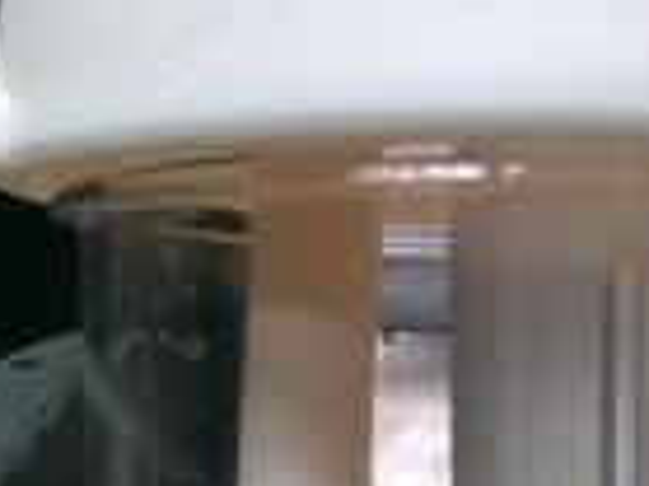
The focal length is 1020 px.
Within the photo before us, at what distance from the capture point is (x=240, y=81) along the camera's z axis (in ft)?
0.186

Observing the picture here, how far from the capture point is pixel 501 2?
52mm

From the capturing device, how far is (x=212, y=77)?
58mm

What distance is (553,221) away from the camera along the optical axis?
5.7cm

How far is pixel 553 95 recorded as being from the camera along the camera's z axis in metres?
0.051

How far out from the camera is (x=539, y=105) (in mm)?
51

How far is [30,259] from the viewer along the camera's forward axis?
1333mm

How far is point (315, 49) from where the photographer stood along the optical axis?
55mm

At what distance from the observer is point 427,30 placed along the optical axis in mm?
53
